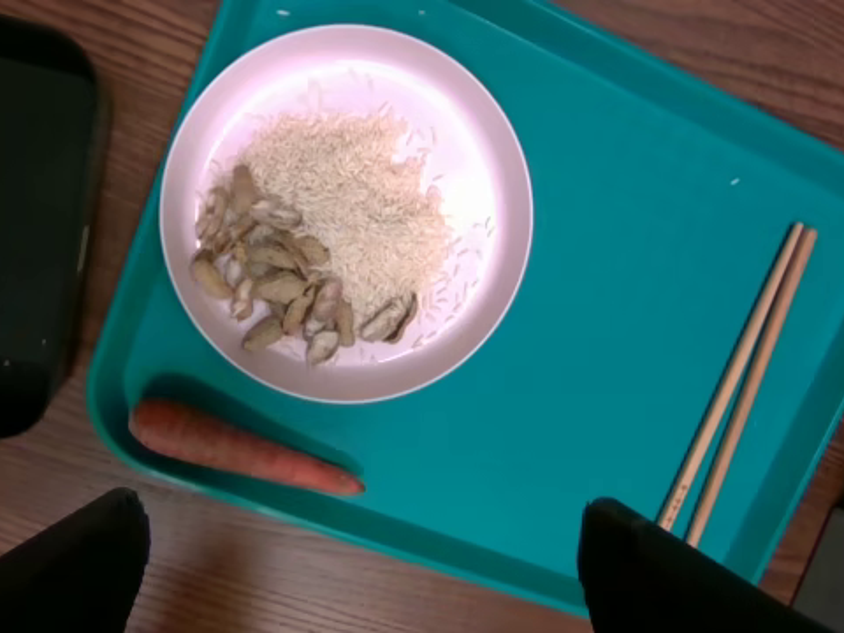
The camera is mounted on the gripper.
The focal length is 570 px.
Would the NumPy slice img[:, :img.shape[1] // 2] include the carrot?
yes
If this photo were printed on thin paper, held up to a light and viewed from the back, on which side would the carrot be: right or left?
right
